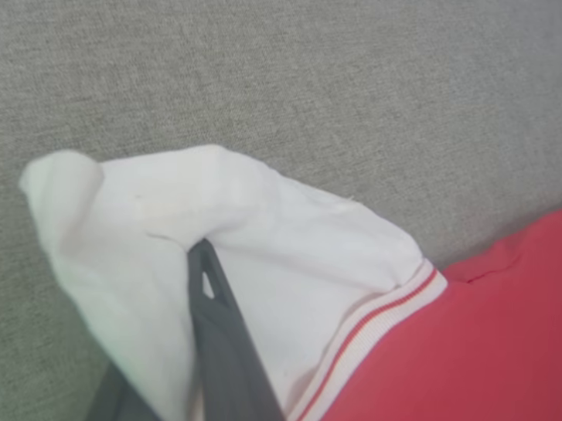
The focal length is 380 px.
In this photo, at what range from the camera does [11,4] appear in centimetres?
13.1

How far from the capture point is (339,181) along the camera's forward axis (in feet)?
0.588

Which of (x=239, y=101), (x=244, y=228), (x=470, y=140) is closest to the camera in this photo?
(x=244, y=228)

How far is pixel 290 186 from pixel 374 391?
8.7 cm

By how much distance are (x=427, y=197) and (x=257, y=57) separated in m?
0.106

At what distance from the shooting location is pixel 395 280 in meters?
0.168

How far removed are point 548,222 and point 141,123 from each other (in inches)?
8.71

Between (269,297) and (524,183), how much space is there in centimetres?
18.0

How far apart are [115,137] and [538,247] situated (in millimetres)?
218

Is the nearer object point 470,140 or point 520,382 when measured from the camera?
point 520,382

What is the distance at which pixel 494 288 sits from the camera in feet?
0.657

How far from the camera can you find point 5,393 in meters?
0.100

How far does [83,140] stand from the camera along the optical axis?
12.9cm

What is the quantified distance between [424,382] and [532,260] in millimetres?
95

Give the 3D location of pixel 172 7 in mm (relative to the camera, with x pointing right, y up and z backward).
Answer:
(-48, 90, -163)

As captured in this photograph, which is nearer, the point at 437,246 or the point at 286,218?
the point at 286,218

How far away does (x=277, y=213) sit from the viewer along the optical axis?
13.9 centimetres

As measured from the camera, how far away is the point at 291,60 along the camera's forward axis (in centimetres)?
18.4

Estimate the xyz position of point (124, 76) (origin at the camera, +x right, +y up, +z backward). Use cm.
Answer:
(-6.2, 5.4, -14.4)

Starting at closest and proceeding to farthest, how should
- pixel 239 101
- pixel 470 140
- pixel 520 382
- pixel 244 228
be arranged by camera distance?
pixel 244 228, pixel 239 101, pixel 520 382, pixel 470 140

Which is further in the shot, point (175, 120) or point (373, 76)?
point (373, 76)

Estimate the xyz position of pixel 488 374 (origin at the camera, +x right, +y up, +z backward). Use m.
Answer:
(0.092, -0.074, -0.188)

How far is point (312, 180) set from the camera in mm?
172
